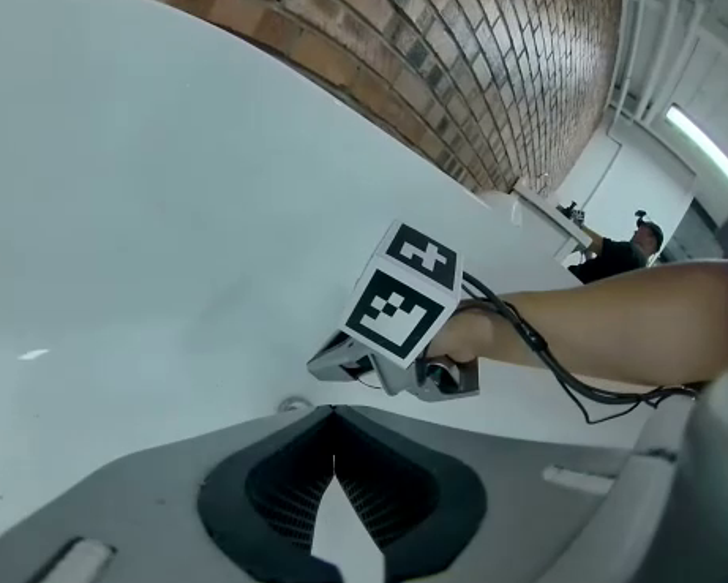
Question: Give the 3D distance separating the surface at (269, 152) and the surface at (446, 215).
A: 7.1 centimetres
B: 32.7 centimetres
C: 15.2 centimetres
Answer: B: 32.7 centimetres

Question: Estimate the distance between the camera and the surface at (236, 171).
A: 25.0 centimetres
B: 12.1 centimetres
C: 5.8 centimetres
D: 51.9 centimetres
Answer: A: 25.0 centimetres

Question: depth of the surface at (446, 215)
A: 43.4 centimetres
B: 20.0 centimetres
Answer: A: 43.4 centimetres

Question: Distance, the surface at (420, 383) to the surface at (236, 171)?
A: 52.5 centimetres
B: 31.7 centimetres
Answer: B: 31.7 centimetres

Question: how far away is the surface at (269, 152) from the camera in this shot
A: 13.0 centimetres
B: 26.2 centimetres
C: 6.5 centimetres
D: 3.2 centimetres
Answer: B: 26.2 centimetres

